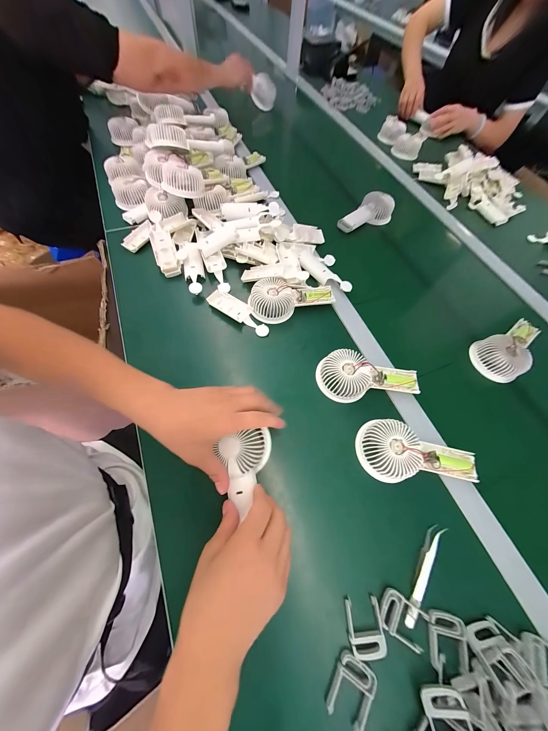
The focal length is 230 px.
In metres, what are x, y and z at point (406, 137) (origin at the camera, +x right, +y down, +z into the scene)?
(0.435, -0.748, 0.765)

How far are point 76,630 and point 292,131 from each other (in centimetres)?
141.1

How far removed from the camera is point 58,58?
591 millimetres

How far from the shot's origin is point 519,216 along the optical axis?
66.7cm

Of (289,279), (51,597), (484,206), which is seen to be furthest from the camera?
(484,206)

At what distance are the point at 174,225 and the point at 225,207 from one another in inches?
4.93

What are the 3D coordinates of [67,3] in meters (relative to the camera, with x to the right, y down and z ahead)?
(-0.424, -0.744, 0.480)

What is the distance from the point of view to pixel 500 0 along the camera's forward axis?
0.78 meters

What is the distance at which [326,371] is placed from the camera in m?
0.39

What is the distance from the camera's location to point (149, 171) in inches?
22.18

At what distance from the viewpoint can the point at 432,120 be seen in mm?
819

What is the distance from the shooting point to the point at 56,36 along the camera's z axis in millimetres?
545

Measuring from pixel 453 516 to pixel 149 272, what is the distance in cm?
69.4

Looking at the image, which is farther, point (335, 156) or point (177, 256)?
point (335, 156)

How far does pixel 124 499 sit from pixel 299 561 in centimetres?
27.0

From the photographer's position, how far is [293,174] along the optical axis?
1.08 meters

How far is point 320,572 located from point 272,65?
6.702 ft

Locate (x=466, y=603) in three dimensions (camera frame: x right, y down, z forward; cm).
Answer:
(23.6, 29.0, 28.5)

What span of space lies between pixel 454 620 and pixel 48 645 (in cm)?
40.8

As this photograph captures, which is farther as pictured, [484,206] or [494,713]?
[484,206]

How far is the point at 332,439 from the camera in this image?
1.423ft

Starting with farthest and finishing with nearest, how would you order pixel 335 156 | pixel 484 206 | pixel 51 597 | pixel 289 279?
pixel 335 156 → pixel 484 206 → pixel 289 279 → pixel 51 597

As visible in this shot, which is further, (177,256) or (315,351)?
(177,256)
